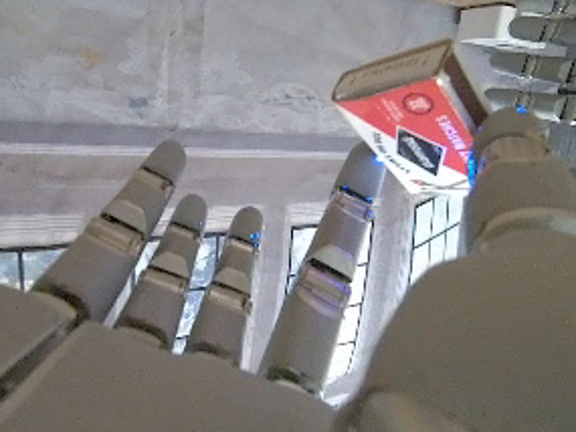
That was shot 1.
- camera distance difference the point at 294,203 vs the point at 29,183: 20.5 centimetres
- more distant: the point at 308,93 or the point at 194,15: The point at 308,93
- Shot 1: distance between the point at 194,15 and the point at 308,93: 18.0 centimetres
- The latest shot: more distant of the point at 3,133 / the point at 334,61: The point at 334,61
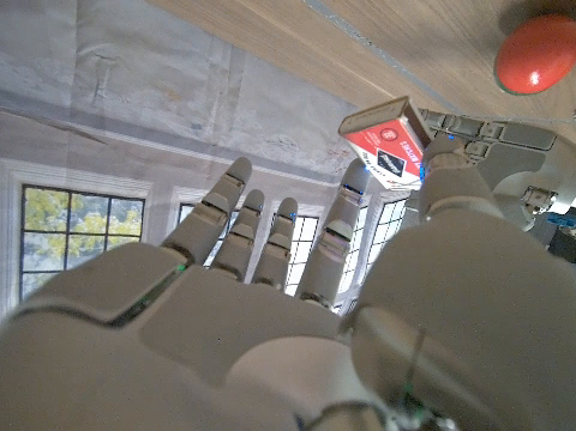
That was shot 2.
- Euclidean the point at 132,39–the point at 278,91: 28.5 centimetres
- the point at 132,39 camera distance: 42.9 centimetres
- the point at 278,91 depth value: 60.5 centimetres
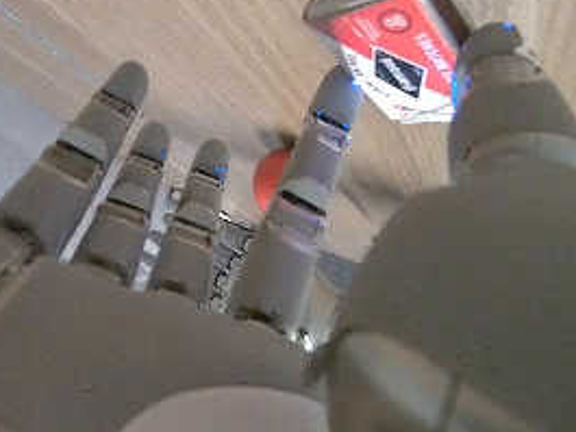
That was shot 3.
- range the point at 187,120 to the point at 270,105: 14.0 centimetres
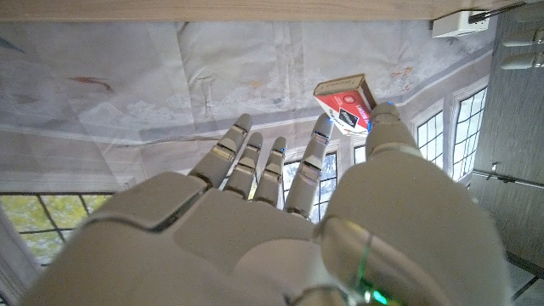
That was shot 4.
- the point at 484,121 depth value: 77.7 centimetres
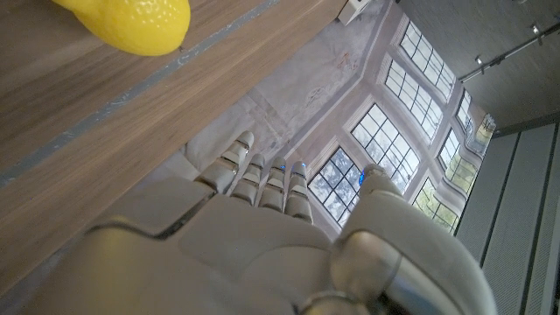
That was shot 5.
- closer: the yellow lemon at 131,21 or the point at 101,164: The yellow lemon at 131,21
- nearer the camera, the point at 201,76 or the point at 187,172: The point at 201,76
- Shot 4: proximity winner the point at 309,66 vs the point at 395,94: The point at 309,66
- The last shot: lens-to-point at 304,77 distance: 63.3 centimetres
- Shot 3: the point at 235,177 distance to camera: 62.2 centimetres
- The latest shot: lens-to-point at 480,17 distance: 126.3 centimetres
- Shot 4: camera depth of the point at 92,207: 36.6 centimetres
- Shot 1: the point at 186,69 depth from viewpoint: 51.5 centimetres
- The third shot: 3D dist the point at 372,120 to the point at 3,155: 54.6 centimetres
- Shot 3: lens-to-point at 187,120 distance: 45.1 centimetres
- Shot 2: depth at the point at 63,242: 43.9 centimetres
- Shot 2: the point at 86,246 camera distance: 46.1 centimetres
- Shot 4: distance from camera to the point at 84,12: 27.9 centimetres
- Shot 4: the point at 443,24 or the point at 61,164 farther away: The point at 443,24
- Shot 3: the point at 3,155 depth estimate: 61.7 centimetres
